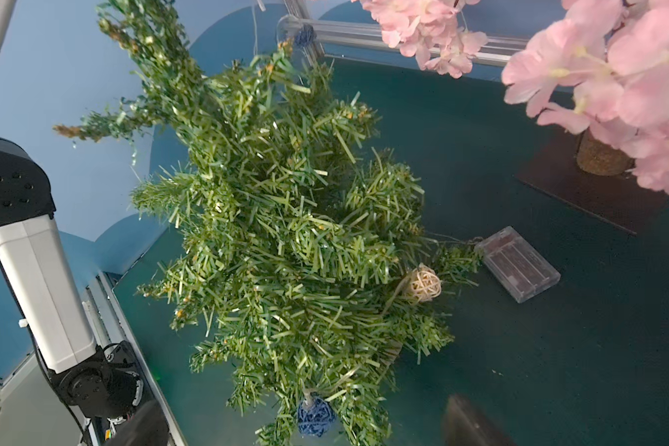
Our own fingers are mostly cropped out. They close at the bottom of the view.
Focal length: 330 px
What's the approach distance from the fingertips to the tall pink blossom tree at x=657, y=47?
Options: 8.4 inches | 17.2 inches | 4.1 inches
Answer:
4.1 inches
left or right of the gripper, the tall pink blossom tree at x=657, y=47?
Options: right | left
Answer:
right
